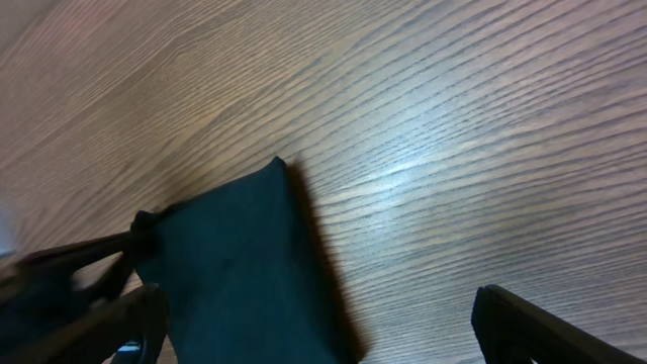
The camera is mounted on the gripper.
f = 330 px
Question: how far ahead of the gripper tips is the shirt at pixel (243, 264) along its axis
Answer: About 17.2 cm.

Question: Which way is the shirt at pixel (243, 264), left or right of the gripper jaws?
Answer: Left, that's it.

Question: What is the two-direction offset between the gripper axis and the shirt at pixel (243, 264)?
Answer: Shift 7.3 cm left and 12.6 cm down.

